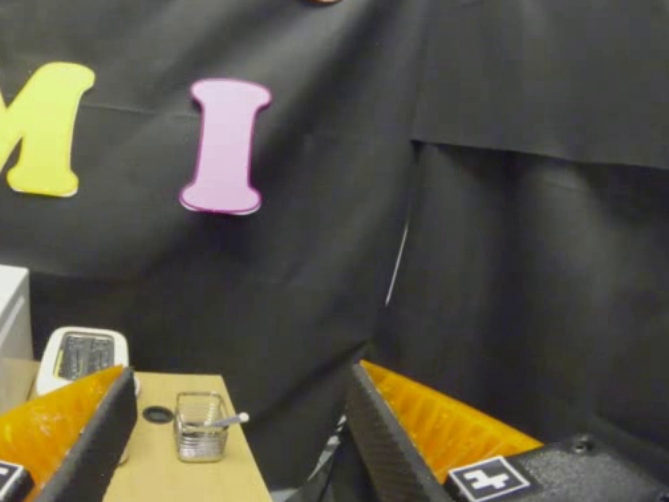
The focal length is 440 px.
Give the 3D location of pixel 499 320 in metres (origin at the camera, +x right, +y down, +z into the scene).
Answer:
(0.319, 0.153, 0.755)

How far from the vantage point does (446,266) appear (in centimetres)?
88.8

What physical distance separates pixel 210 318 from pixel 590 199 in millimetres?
787

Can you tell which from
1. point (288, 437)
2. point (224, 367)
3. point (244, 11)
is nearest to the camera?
point (244, 11)

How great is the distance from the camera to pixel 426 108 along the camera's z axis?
0.93 m

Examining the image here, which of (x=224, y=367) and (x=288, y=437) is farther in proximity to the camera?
(x=288, y=437)

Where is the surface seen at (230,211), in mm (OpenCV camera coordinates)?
(-210, -89, 836)

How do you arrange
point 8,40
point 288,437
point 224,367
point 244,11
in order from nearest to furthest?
point 8,40 → point 244,11 → point 224,367 → point 288,437

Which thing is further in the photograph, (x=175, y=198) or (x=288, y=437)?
(x=288, y=437)

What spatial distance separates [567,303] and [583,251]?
3.83 inches

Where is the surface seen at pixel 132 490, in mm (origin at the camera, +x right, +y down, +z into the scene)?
(-246, 390, 449)

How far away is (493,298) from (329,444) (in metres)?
0.79

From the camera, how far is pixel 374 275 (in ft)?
3.36

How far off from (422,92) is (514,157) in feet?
1.07

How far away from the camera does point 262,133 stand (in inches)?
32.39

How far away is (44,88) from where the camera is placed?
624 mm

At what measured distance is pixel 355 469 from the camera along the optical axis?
107.1 centimetres

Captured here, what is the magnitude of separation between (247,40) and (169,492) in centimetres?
94.9

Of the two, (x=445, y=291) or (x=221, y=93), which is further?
(x=445, y=291)

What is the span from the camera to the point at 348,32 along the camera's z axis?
838mm

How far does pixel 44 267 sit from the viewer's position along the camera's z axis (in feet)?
2.28

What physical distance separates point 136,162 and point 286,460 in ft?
3.35

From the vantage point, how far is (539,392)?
2.145 ft
